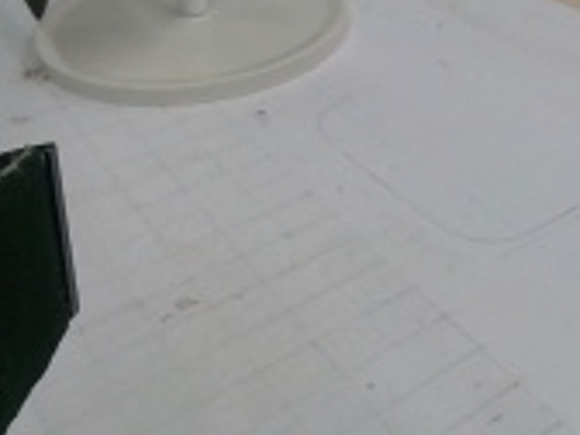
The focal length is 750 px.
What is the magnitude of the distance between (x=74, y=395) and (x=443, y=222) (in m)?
0.17

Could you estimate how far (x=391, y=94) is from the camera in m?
0.43

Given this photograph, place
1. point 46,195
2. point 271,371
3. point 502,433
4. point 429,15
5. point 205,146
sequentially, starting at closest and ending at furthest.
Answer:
point 46,195
point 502,433
point 271,371
point 205,146
point 429,15

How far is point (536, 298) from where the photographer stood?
0.30 meters

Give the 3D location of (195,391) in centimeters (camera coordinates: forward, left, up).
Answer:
(27.7, 3.3, -6.1)

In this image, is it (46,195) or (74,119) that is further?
(74,119)

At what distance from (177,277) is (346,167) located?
0.340 feet

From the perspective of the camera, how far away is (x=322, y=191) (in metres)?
0.36

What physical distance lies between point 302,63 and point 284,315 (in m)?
0.20

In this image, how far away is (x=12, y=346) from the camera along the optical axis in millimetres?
76

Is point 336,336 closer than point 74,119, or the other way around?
point 336,336

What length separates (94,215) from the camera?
36.0 centimetres

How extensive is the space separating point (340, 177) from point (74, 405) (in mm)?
159

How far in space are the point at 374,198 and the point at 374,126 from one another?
0.210ft

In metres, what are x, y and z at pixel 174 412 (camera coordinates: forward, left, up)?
(0.271, 0.039, -0.067)

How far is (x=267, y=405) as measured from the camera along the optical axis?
0.882 ft

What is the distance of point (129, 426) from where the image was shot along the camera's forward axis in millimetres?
268

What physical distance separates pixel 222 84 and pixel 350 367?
0.685 ft

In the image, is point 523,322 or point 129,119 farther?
point 129,119

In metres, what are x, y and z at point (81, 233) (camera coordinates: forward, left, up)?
(0.350, 0.094, -0.006)

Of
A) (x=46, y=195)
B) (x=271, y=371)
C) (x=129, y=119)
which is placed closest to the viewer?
(x=46, y=195)

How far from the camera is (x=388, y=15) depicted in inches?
20.08

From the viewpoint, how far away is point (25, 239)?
0.08 metres
